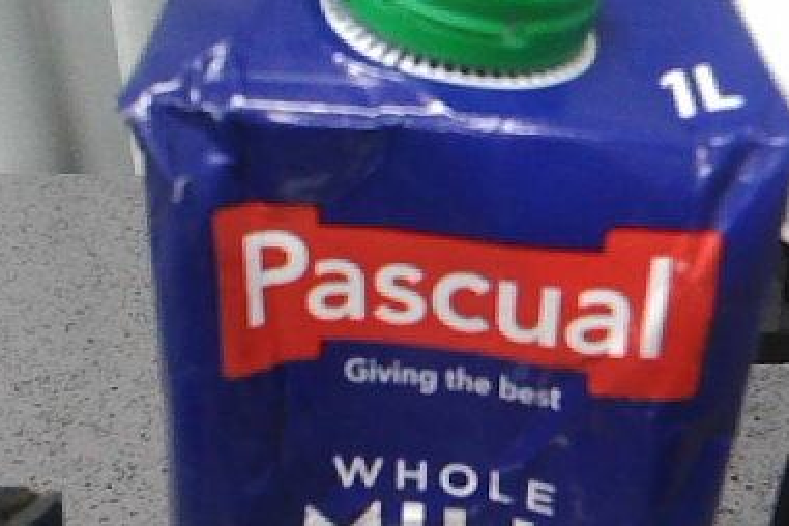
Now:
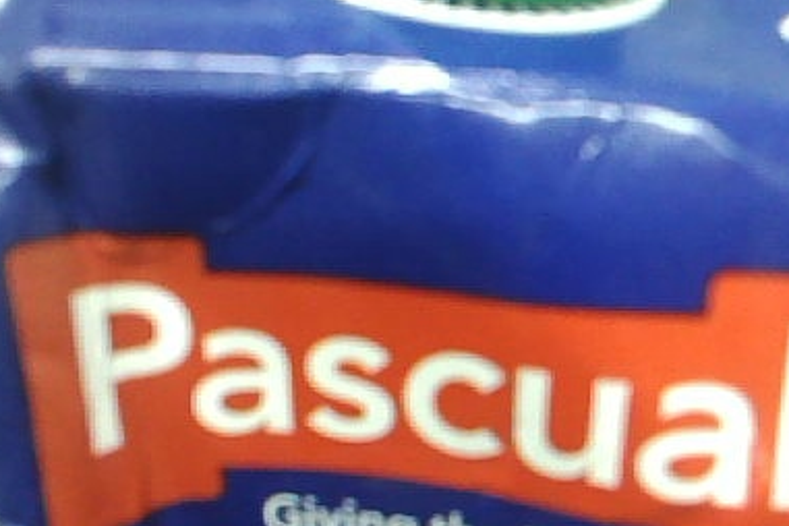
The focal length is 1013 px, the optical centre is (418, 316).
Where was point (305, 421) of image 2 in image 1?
moved
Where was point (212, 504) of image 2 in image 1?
moved
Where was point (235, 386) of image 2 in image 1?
moved
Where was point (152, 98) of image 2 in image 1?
moved
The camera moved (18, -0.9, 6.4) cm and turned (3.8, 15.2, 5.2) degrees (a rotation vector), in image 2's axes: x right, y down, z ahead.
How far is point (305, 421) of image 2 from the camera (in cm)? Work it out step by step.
Same point in image 1: it moved, so can't triangulate
Estimated depth ≈ 6.1 cm
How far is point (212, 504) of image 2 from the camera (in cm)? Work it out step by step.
Same point in image 1: it moved, so can't triangulate
Estimated depth ≈ 6.4 cm
